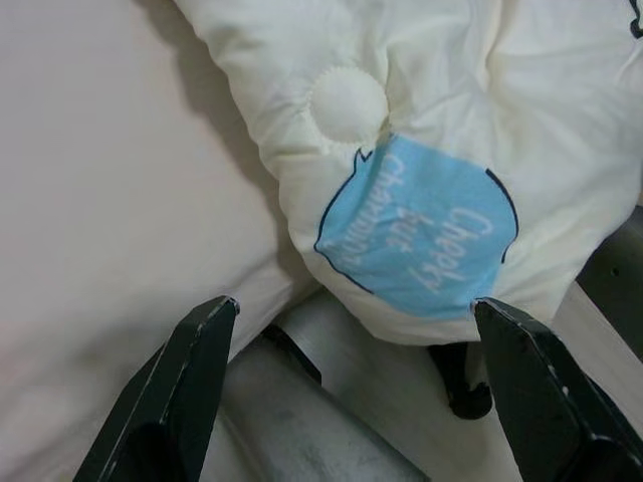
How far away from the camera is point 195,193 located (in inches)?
8.38

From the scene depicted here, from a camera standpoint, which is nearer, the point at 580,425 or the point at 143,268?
the point at 580,425

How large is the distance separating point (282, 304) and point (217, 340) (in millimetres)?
172

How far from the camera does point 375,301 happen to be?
215 millimetres

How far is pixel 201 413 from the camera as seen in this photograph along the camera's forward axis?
0.08 metres

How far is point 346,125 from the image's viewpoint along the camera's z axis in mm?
179

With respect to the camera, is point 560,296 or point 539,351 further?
point 560,296

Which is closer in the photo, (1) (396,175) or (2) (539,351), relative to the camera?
(2) (539,351)

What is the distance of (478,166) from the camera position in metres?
0.17

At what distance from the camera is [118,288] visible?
195 millimetres

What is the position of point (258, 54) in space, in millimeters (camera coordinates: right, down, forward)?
(-29, -80, 176)

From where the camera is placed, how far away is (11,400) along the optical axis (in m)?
0.18

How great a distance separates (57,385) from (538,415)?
0.20 m

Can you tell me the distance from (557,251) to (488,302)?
120 mm

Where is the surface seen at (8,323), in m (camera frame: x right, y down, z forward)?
(-0.139, 0.038, 0.177)

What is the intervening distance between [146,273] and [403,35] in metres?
0.16

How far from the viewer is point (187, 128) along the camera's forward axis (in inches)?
8.66

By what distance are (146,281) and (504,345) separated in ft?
0.55

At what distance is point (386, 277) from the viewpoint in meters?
0.20

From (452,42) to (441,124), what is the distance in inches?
1.48

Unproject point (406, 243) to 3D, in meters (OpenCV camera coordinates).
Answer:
(0.036, 0.002, 0.183)
